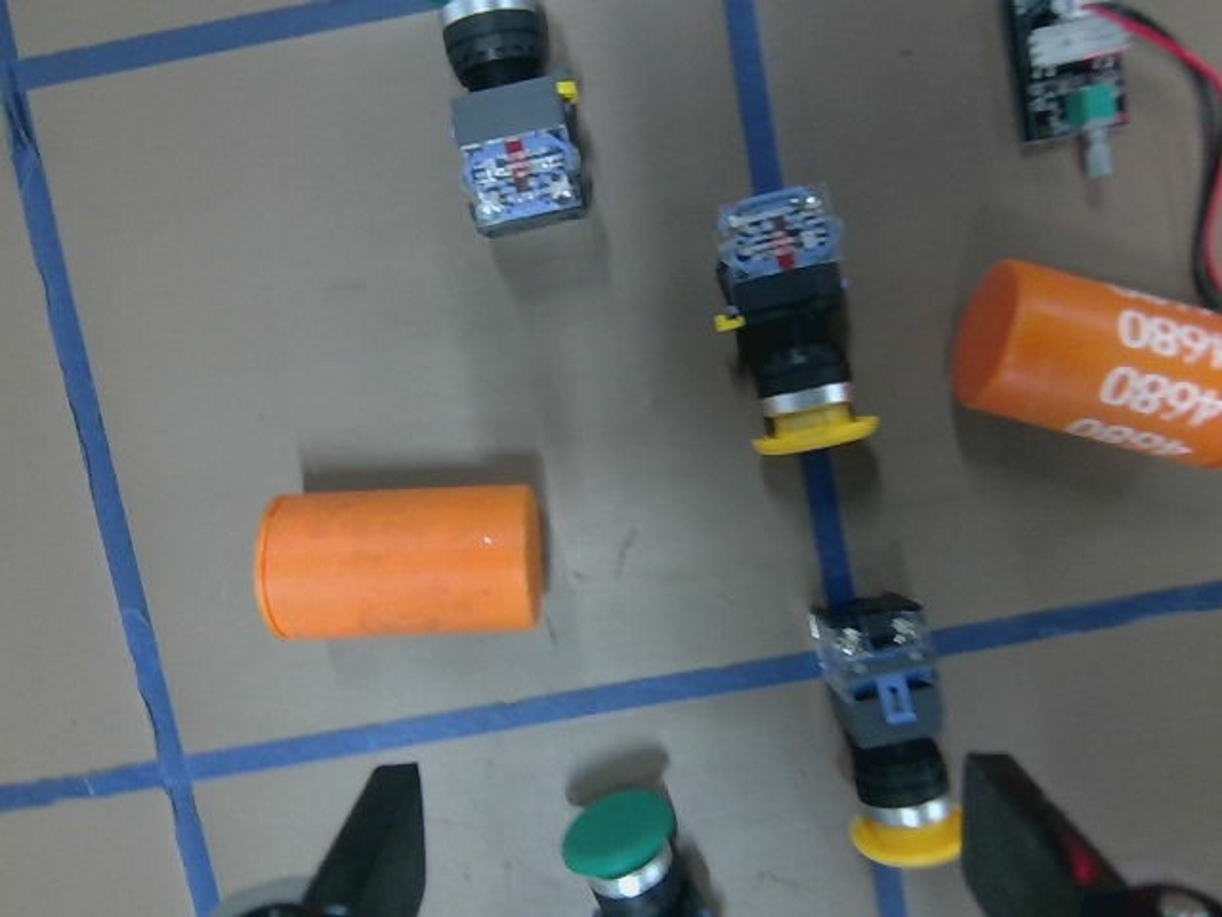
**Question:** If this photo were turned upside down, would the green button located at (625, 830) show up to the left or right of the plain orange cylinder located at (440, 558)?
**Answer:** left

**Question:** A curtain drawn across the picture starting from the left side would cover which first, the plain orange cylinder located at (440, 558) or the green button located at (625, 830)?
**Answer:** the plain orange cylinder

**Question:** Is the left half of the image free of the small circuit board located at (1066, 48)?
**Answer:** yes

